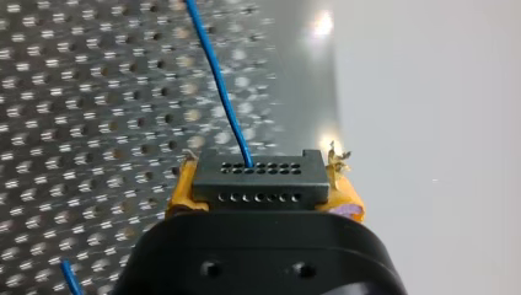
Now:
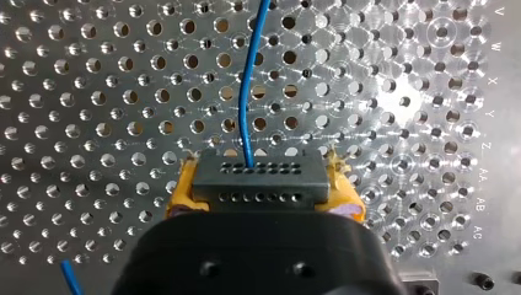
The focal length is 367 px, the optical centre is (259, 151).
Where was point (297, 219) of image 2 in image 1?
on the gripper
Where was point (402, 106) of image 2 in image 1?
hidden
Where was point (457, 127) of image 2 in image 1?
hidden
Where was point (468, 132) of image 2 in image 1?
hidden
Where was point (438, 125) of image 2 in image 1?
hidden
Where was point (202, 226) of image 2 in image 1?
on the gripper
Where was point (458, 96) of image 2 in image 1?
hidden
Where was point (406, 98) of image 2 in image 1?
hidden
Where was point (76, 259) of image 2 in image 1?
out of view
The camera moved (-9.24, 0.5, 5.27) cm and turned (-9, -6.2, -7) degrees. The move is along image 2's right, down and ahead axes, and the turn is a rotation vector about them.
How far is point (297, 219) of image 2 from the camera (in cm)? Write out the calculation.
In image 1: it moves with the camera, so can't triangulate
Depth by eye: about 8.5 cm
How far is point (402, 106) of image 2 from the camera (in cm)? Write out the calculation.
In image 1: hidden, so can't triangulate
Depth by eye: about 23.1 cm
